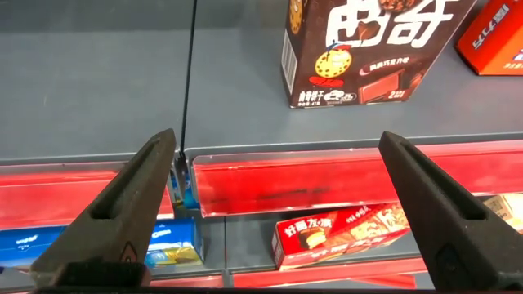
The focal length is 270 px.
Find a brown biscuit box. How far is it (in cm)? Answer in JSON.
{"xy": [364, 45], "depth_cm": 14.9}
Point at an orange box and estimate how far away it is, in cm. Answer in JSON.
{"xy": [491, 41], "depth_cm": 19.7}
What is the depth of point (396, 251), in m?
0.522
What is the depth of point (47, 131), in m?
0.173
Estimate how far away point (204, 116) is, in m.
0.183
